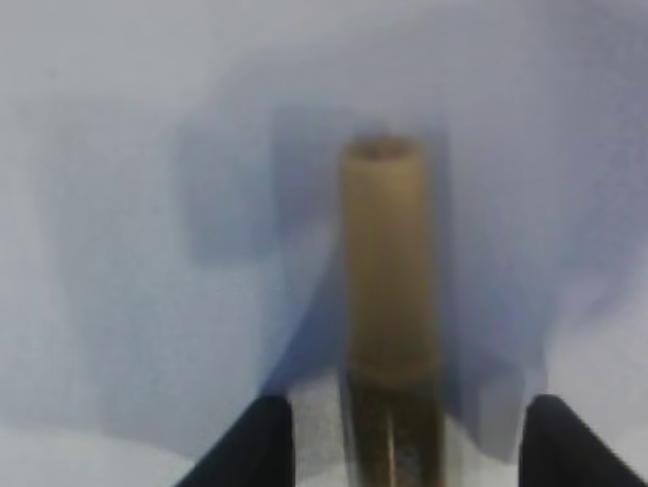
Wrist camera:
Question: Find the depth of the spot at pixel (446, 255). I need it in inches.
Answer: 4.2 inches

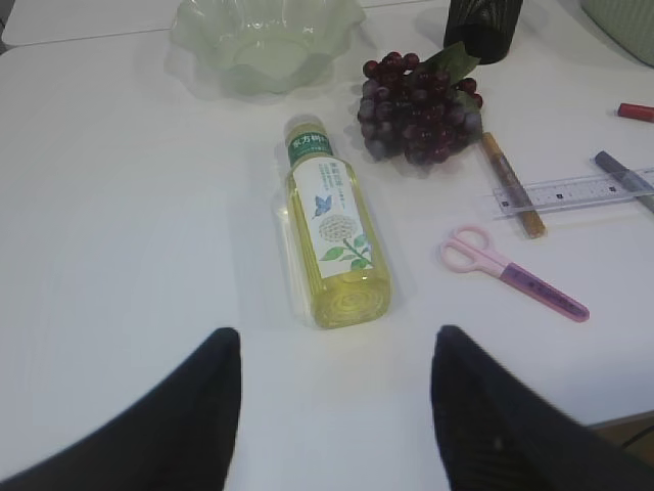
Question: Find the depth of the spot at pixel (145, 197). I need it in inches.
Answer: 18.6 inches

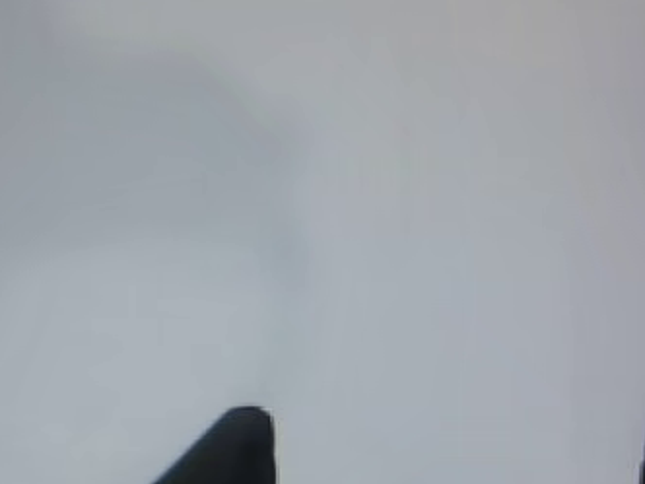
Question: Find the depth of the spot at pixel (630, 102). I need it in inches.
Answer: 14.8 inches

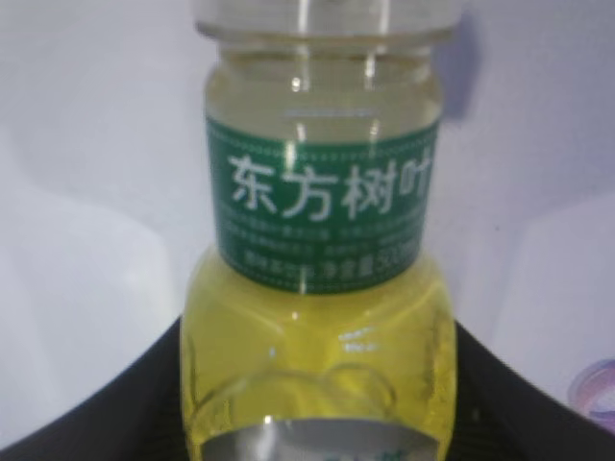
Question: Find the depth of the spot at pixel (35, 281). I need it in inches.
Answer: 6.5 inches

